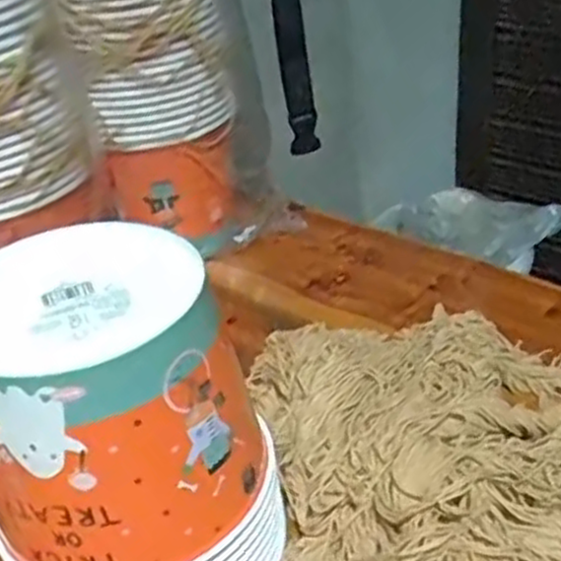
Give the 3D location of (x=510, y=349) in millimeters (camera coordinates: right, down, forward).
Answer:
(182, 54, 591)

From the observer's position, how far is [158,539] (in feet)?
1.27

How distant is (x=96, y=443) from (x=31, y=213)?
32.3 cm

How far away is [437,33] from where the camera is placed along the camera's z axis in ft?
5.33

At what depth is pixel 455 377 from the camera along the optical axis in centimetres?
53.4

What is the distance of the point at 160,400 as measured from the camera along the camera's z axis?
1.191 ft

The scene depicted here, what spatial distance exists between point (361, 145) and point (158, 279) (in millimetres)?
1292

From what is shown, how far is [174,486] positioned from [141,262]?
0.386ft

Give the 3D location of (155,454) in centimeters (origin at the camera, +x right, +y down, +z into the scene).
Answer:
(-5.9, 8.3, 36.8)

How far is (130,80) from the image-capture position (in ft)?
2.20

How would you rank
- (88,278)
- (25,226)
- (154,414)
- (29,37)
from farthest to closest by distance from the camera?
(25,226) → (29,37) → (88,278) → (154,414)

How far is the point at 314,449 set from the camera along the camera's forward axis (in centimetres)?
48.6

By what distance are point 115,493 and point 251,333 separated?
1.051ft

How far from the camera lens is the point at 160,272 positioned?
40.6cm

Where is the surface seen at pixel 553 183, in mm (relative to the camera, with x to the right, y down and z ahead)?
(555, -198, 1535)

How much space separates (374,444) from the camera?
0.47m

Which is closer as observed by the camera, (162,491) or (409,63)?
(162,491)

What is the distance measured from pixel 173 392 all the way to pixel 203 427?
3.0 centimetres

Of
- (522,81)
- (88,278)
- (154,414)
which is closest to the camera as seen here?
(154,414)

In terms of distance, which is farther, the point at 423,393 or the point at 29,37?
the point at 29,37

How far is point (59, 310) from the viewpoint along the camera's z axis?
397 millimetres

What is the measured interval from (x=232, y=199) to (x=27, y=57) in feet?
0.83

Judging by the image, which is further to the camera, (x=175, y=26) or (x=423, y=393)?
(x=175, y=26)
